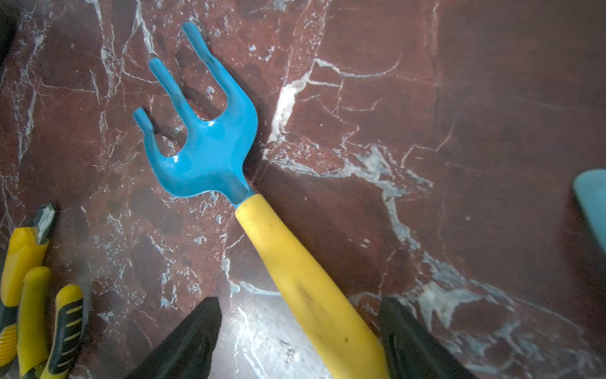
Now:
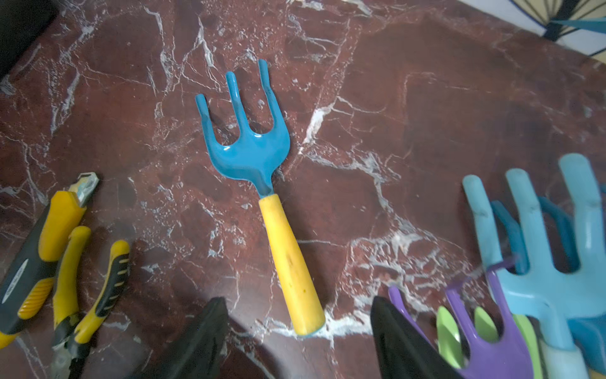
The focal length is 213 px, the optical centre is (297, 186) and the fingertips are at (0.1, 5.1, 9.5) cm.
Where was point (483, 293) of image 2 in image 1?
out of view
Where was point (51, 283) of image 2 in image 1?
[16, 330]
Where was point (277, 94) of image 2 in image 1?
[229, 71]
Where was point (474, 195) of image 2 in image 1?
[604, 214]
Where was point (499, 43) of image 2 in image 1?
out of view
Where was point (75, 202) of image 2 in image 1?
[32, 239]
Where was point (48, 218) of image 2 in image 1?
[6, 258]
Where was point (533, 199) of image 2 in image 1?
out of view
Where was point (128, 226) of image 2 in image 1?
[84, 265]
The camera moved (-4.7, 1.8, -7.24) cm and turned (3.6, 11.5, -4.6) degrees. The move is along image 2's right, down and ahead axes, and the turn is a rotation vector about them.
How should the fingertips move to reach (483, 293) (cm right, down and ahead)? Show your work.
Same point in image 1: out of view, so can't triangulate
Depth ≈ 17.0 cm
Right of the camera ≈ 14.9 cm
Down from the camera ≈ 8.0 cm
From the fingertips = (right, down, depth) - fingertips = (14.9, 8.0, 17.0) - (0.1, 5.1, 9.5) = (14.8, 2.9, 7.5) cm
Is that point where the fingertips would close? no
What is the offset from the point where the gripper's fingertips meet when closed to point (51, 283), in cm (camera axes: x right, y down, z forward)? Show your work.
Same point in image 1: (16, 330)
Lens distortion: small
Without the rotation = (16, 330) rotated by (-3.6, -11.5, 4.6) degrees = (-192, 381)
Parallax in x = -192 - 51 = -243 px
Pixels from centre = -192 - 297 = -489 px
Depth = (focal length * move right - pixels from centre * move ahead) / parallax = (213 * (-4.7) - (-489) * (-7.24)) / (-243) = (-1001.1 - 3540.36) / (-243) = -4541.46 / (-243) = 18.7 cm
Right of the camera ≈ -21.6 cm
Down from the camera ≈ 8.0 cm
From the fingertips = (right, down, depth) - fingertips = (-21.6, 8.0, 18.7) - (0.1, 5.1, 9.5) = (-21.7, 2.9, 9.2) cm
Is that point where the fingertips would close? no
